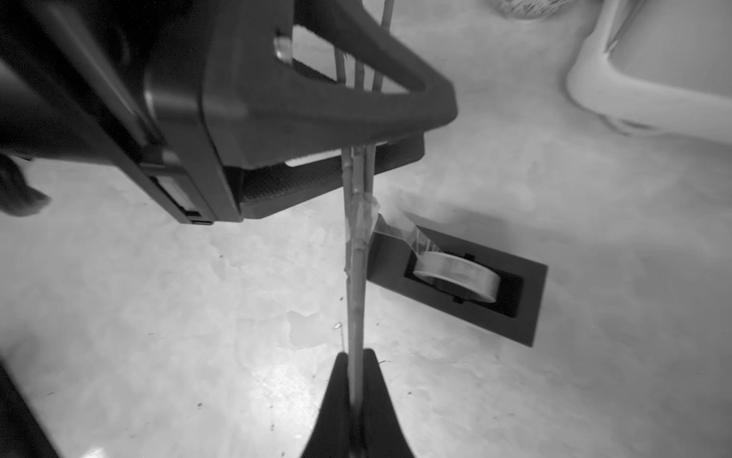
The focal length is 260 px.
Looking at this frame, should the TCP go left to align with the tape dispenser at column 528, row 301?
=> nope
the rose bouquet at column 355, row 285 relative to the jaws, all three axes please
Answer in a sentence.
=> The fingertips need to go 0.1 cm to the left, 3.7 cm up and 0.2 cm back.
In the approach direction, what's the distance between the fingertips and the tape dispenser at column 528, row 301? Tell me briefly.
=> About 4.6 cm, forward only.
